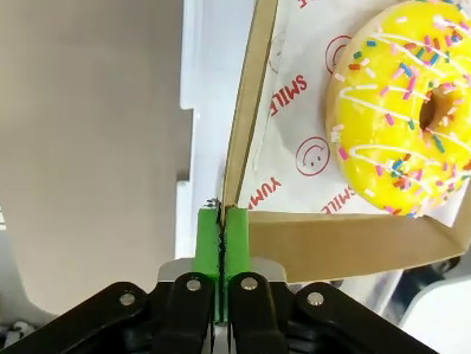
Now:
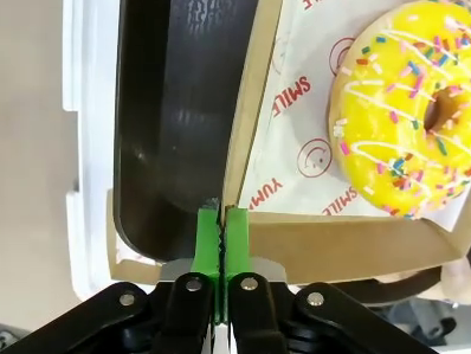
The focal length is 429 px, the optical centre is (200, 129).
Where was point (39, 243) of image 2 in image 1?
[136, 235]
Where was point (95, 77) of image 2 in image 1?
[207, 77]
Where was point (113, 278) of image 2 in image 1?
hidden
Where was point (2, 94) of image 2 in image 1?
[105, 99]
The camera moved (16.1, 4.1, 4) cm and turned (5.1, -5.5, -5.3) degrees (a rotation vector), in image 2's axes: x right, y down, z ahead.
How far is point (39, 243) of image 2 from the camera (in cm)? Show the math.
In image 1: (136, 235)
Lens distortion: too large to triangulate
Depth ≈ 52.0 cm
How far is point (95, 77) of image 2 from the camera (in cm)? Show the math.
In image 1: (207, 77)
Lens distortion: small
Without the rotation = (207, 77) rotated by (-5.1, 5.5, 5.3) degrees = (251, 118)
Disparity in x = 251 − 95 = 156 px
Pixels from centre = 251 − 200 = 51 px
Depth = (focal length × move right − pixels from centre × move ahead) ÷ disparity = (429 × 16.1 − 51 × 4) ÷ 156 = (6906.9 − 204) ÷ 156 = 6702.9 ÷ 156 = 43.0 cm
